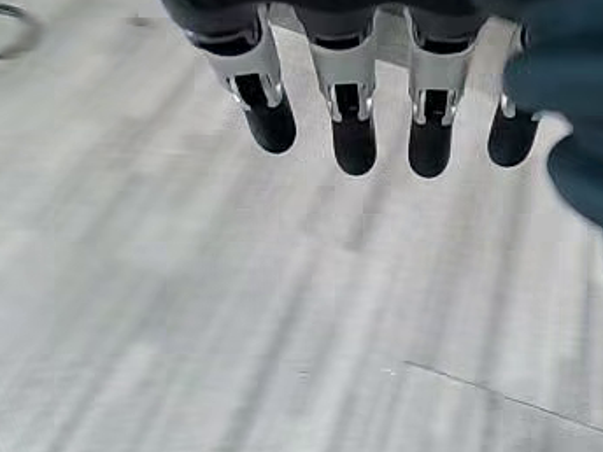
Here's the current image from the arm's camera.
[request] is the spot at pixel (400, 372) nearer to camera compared to the spot at pixel (551, 98)
[reply] no
[request] Could you estimate how far the spot at pixel (127, 51) is from the camera? Answer in millimeters.
[reply] Approximately 916 mm.
[request] Which is nearer in depth, the spot at pixel (596, 167) or the spot at pixel (553, 314)?
[reply] The spot at pixel (596, 167).
